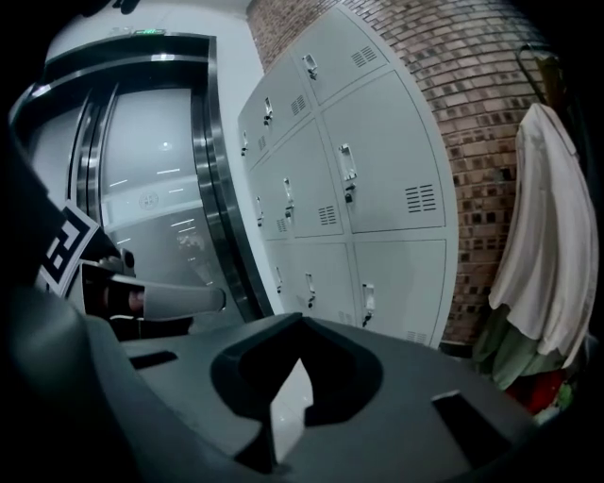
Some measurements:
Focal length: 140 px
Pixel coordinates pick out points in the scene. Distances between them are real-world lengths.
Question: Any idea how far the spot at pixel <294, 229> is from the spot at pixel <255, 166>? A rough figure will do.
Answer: 454 millimeters

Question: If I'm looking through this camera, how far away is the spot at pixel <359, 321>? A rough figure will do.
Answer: 504 millimeters

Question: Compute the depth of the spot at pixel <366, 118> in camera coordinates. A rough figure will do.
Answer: 294 millimeters

